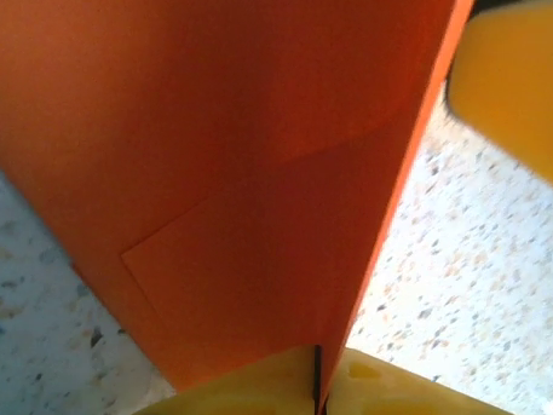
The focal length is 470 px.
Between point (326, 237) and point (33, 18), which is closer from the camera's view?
point (33, 18)

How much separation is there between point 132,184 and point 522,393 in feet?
0.65

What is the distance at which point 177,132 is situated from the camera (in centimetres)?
8.2

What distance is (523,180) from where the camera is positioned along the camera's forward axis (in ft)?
0.53

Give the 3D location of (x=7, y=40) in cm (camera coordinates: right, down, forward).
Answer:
(-3.6, -2.3, 6.6)

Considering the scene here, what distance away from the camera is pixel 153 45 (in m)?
0.08

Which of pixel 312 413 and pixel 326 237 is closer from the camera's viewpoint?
pixel 312 413

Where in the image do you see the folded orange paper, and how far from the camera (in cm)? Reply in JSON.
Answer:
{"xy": [230, 126], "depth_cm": 8.8}

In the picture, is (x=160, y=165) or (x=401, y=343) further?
(x=401, y=343)

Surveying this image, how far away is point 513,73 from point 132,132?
5.8 cm

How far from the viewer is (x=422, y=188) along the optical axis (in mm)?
128

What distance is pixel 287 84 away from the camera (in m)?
0.09

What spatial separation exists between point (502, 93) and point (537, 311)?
0.16 meters

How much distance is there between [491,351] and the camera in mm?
174

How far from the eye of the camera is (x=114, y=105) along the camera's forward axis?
0.07 meters

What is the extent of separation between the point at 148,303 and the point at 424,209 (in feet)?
0.26

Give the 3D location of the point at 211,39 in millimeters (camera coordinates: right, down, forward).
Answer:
(-11, -29, 81)

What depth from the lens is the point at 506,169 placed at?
152 millimetres
